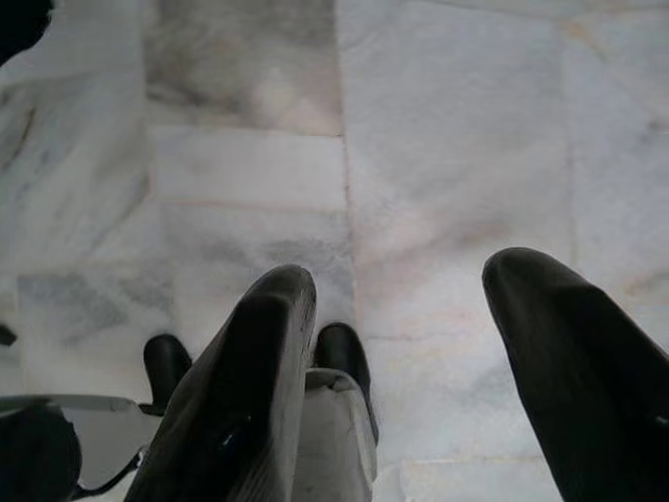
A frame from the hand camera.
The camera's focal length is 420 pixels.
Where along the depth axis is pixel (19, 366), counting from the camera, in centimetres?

approximately 67.4 centimeters

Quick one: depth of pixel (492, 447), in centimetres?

approximately 61.4 centimeters

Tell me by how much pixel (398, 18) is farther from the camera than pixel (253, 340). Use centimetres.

approximately 57.2 centimeters

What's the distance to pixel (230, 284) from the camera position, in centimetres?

approximately 64.7 centimeters

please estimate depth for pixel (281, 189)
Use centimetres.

approximately 64.4 centimeters

